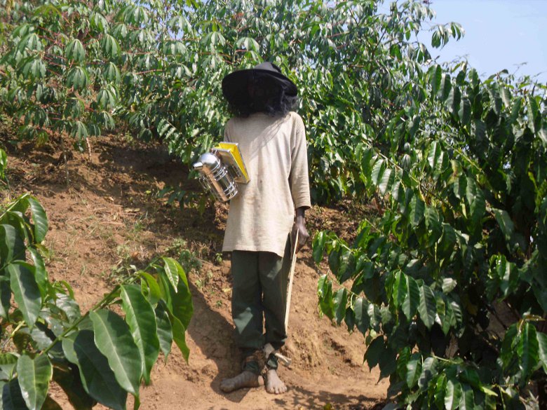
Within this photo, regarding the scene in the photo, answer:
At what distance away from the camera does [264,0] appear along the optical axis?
19.0 ft

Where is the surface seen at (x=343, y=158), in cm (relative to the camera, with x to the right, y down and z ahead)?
(57, -38, 534)

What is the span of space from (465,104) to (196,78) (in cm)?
285

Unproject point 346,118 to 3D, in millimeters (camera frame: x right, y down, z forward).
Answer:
(572, -679, 5223)

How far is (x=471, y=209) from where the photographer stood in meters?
2.87

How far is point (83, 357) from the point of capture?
5.96 feet

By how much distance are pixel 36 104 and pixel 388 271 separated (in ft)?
11.1

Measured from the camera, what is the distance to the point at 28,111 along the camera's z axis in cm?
516

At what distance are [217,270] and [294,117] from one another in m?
1.45

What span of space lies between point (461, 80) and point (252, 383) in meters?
2.12

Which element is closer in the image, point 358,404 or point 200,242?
point 358,404

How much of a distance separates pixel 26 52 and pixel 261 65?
6.80ft

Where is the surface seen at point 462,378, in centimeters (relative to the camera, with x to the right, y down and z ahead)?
(78, 71, 273)

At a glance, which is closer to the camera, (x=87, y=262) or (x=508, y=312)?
(x=508, y=312)

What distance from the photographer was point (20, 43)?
15.3 feet

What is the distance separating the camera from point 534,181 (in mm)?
2943

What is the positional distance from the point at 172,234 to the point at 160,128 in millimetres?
854

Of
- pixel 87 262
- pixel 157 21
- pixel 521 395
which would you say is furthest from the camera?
pixel 157 21

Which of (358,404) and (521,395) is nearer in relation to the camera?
(521,395)

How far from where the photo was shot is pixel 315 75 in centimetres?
514

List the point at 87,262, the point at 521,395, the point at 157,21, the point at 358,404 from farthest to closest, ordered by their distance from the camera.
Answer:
1. the point at 157,21
2. the point at 87,262
3. the point at 358,404
4. the point at 521,395

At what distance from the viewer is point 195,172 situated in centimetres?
495

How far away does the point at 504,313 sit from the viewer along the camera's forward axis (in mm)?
3895
